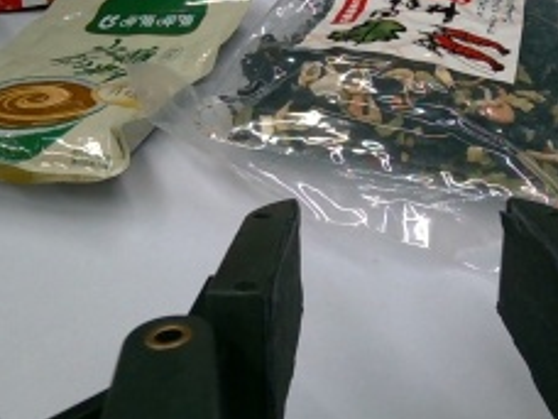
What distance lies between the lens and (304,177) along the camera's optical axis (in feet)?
0.662

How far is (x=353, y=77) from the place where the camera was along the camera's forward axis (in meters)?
0.220

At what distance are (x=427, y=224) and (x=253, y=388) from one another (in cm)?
12.4

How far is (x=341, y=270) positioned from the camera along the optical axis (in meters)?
0.187

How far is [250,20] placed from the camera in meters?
0.318

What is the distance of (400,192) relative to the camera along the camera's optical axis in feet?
0.627

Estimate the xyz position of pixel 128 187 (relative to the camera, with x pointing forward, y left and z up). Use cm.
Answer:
(23.0, 6.1, 0.9)

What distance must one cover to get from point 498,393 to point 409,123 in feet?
0.340

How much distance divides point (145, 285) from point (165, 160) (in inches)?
2.59

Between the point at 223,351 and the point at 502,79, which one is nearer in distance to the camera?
the point at 223,351

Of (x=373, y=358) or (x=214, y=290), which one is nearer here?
(x=214, y=290)

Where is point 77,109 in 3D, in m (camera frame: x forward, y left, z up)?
(0.241, 0.085, 0.043)

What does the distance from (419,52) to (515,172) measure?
73mm

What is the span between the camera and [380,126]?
0.672ft

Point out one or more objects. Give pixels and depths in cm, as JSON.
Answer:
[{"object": "seaweed bag", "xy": [427, 82], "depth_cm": 21.3}]

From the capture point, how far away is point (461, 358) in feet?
0.519

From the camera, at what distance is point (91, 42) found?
1.027 feet

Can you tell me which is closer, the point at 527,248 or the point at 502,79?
the point at 527,248
